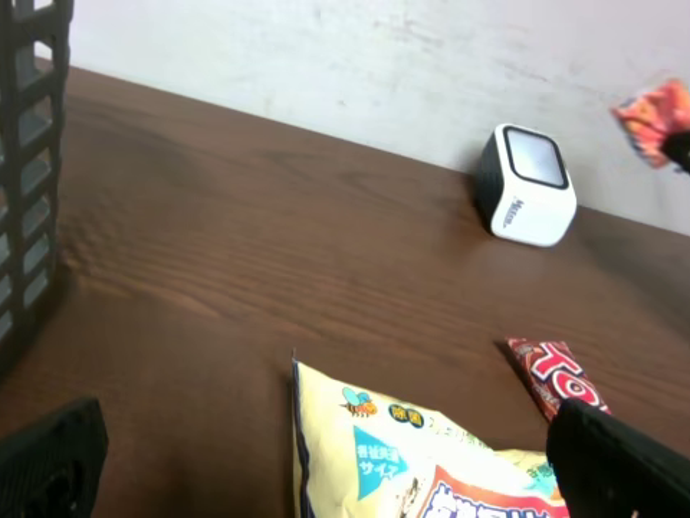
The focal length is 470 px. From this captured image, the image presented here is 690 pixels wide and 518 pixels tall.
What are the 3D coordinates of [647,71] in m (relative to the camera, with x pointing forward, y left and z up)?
(0.543, -0.344, 0.214)

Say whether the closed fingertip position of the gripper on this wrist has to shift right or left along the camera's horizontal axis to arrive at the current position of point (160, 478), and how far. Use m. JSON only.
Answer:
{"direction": "left", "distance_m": 0.083}

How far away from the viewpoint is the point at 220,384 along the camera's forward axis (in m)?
0.267

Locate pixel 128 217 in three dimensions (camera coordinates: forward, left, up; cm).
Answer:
(35.1, 16.7, 3.2)

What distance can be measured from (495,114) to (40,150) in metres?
0.510

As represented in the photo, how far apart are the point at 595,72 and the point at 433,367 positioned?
1.386ft

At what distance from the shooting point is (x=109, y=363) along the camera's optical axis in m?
0.253

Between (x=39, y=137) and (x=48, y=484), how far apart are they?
148 mm

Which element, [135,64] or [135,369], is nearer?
[135,369]

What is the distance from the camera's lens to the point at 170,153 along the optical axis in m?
0.442

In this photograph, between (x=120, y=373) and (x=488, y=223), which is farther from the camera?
(x=488, y=223)

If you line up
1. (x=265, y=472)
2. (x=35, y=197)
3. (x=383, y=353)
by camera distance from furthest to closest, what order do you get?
(x=383, y=353)
(x=265, y=472)
(x=35, y=197)

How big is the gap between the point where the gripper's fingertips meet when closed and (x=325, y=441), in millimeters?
114

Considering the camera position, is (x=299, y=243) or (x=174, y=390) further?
(x=299, y=243)

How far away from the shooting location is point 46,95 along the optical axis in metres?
0.172

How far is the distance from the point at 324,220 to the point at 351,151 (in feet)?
0.529

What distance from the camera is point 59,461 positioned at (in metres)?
0.078

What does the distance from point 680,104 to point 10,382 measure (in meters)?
0.526

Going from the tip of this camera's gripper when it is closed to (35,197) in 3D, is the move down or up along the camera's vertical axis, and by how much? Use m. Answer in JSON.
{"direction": "up", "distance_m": 0.060}

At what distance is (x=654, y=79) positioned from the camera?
0.549m

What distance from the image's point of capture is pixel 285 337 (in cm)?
30.9

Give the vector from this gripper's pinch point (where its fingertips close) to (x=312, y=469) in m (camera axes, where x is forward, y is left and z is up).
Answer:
(0.103, 0.009, -0.056)

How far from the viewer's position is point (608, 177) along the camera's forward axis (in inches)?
24.49

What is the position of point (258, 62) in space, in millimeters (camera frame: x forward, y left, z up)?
(530, 100, 225)

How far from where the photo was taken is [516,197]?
0.479 metres

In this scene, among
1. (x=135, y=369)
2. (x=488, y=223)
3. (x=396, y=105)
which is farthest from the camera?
(x=396, y=105)

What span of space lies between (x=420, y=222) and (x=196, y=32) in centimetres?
32.4
